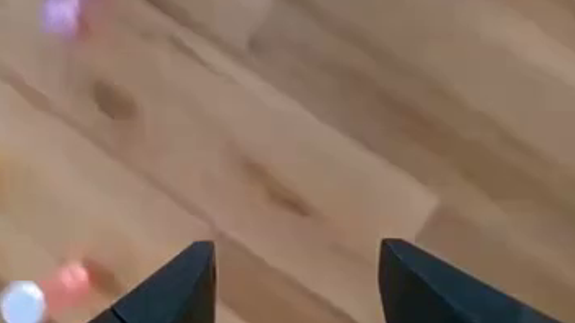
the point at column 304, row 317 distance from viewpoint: 12.8 inches.
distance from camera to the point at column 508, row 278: 11.8 inches.
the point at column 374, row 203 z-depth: 12.3 inches.
